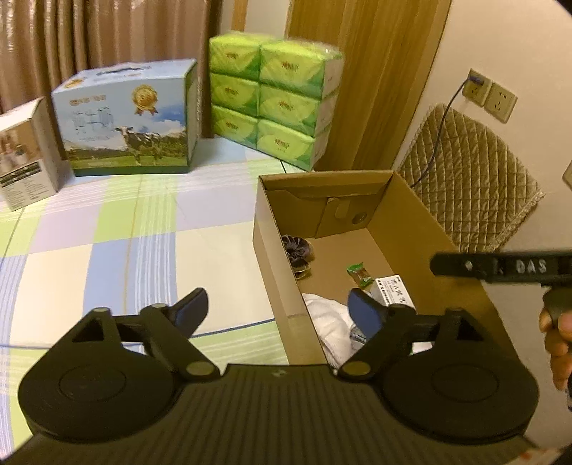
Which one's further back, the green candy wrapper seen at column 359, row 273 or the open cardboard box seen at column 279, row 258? The green candy wrapper
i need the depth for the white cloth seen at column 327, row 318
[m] 0.272 m
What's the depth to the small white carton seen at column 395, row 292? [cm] 31.5 cm
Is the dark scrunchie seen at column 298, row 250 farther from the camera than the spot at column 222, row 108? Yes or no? No
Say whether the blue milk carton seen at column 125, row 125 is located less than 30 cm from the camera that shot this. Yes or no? No
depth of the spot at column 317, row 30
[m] 0.470 m
